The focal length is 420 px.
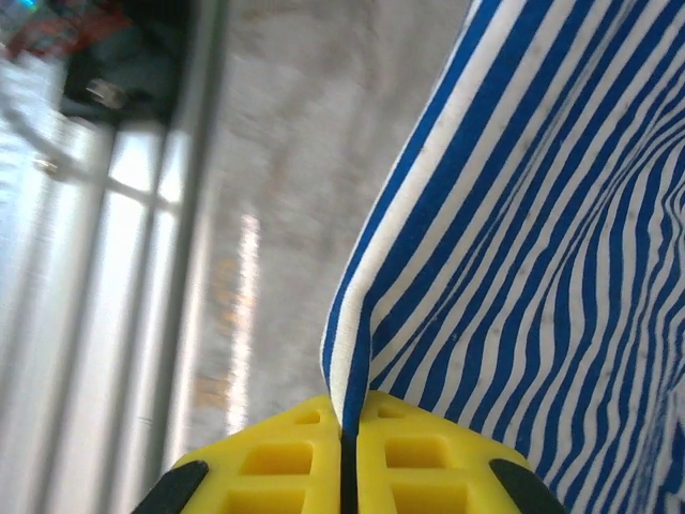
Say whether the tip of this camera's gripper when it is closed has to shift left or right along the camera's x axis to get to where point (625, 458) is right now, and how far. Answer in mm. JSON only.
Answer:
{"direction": "right", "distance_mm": 109}

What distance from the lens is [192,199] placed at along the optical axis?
0.712 ft

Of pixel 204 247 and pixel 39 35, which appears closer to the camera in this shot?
pixel 204 247

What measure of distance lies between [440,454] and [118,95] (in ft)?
0.814

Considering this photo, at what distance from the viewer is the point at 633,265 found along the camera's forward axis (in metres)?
0.169

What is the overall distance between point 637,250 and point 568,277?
0.033 meters

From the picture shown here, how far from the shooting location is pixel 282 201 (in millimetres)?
211

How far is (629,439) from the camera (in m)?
0.162

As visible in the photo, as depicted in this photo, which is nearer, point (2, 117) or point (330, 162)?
point (330, 162)

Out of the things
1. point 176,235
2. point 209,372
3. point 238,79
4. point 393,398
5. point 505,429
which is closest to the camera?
point 393,398

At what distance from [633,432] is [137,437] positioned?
20.8cm

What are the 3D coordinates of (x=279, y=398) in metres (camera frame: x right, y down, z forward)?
(-0.028, 0.063, 0.185)

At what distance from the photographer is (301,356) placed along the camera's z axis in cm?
18.9

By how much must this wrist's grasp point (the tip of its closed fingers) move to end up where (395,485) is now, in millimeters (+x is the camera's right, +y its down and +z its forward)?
(6, -4, -36)

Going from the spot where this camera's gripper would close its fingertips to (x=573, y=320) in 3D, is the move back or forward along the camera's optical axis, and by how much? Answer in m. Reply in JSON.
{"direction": "forward", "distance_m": 0.072}

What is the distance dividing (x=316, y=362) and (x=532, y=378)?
90 mm

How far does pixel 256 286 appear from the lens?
0.658 feet

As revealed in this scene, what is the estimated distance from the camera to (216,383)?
0.623 feet

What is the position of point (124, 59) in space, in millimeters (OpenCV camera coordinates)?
(-126, -114, 237)

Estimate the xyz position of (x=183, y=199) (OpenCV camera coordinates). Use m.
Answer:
(-0.084, -0.030, 0.217)

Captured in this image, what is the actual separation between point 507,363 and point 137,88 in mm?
236

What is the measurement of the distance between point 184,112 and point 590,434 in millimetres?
249

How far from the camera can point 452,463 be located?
0.066 metres

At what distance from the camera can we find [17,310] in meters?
0.208

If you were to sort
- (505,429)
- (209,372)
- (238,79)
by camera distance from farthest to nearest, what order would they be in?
(238,79) > (209,372) > (505,429)

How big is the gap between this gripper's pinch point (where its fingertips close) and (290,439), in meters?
0.025

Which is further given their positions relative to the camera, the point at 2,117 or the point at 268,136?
the point at 2,117
